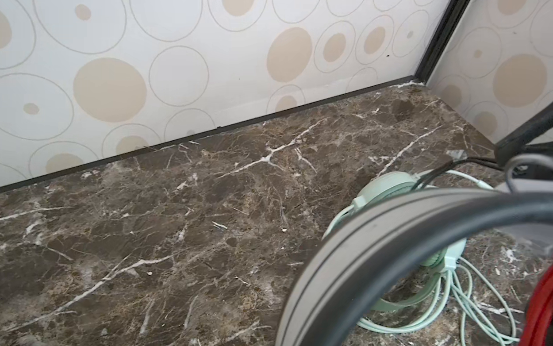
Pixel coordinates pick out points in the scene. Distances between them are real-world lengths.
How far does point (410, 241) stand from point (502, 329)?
493mm

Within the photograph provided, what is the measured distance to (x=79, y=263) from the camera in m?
0.410

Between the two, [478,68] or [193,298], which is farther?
[478,68]

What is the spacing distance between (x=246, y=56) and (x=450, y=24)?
1.704 feet

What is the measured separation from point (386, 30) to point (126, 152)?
1.994 ft

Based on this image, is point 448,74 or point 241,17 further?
point 448,74

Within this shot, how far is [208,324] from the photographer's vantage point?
1.226ft

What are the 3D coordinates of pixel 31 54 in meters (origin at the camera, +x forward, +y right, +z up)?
(0.417, -0.326, 0.145)

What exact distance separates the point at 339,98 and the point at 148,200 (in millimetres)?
474

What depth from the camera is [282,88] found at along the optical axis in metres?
0.668

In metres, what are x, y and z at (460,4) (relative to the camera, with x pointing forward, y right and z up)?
(0.715, 0.424, 0.358)

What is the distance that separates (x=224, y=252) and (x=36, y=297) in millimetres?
244

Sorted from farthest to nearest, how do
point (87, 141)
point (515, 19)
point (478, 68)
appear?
1. point (478, 68)
2. point (515, 19)
3. point (87, 141)

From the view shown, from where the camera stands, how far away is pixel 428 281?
0.422 meters

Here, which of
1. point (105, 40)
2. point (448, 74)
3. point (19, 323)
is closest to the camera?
point (19, 323)

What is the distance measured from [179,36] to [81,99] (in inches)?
7.07

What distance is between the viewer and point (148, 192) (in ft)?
1.629

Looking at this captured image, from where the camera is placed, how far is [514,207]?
0.213ft

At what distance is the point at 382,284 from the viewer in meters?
0.060

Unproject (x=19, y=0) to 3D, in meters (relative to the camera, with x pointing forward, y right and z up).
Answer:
(0.380, -0.306, 0.190)

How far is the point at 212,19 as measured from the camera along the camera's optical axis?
506 mm

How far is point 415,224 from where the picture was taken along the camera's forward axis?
0.066 metres

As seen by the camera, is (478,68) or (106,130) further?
(478,68)
